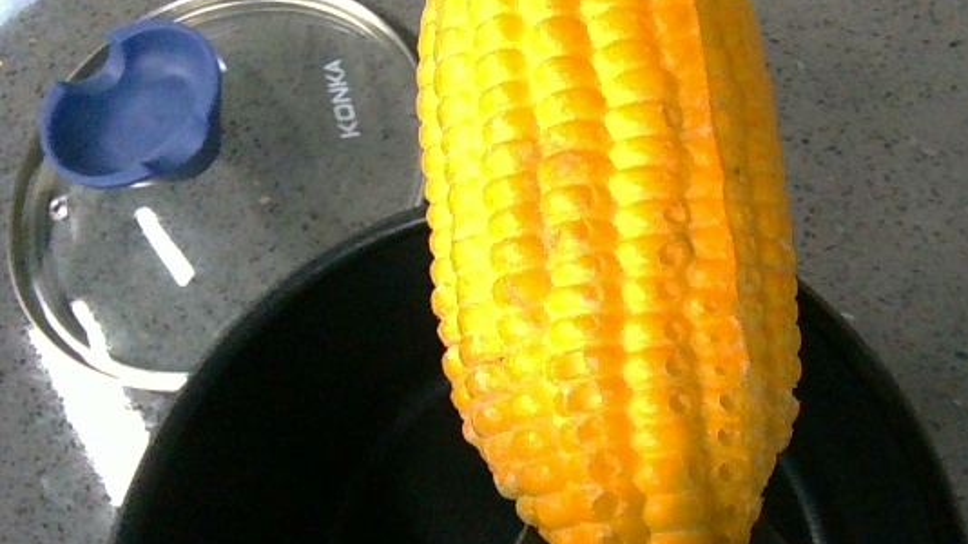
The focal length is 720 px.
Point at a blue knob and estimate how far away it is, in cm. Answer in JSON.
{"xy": [138, 120], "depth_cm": 23.1}
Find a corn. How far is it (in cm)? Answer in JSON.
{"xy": [609, 213], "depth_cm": 8.0}
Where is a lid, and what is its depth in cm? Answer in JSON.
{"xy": [236, 135], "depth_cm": 27.2}
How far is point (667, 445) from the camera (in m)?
0.076
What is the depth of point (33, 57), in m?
0.298
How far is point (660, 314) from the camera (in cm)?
7.8
